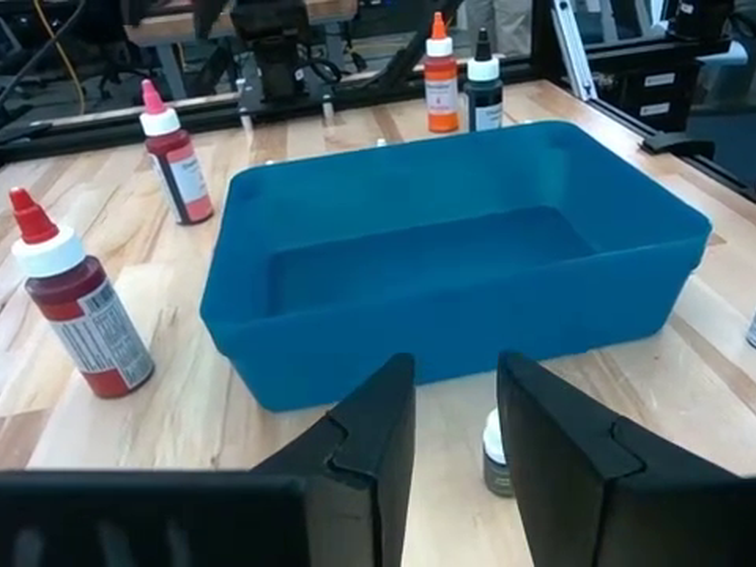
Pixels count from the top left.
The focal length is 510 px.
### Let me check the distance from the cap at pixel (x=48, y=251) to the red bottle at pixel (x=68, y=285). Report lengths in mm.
19 mm

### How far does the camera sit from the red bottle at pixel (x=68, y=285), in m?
0.248 m

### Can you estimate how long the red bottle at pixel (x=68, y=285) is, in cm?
11.7 cm

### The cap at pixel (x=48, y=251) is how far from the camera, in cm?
23.9 cm

